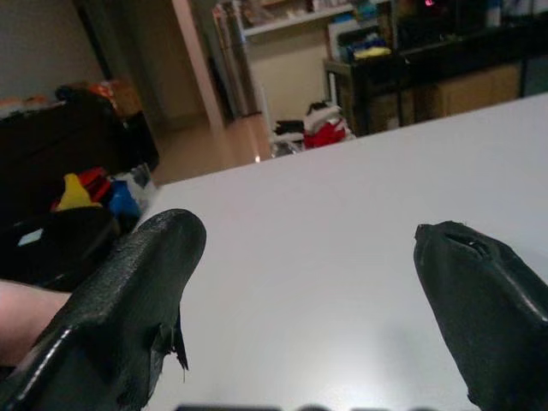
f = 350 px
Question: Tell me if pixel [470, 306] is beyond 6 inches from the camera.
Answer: no

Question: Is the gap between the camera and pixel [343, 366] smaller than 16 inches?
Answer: yes

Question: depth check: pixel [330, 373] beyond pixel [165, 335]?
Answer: yes

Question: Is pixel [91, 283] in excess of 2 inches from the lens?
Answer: yes

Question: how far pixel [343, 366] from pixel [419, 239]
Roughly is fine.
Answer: 7 inches

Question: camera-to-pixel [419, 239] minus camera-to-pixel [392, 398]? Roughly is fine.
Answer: -5 inches

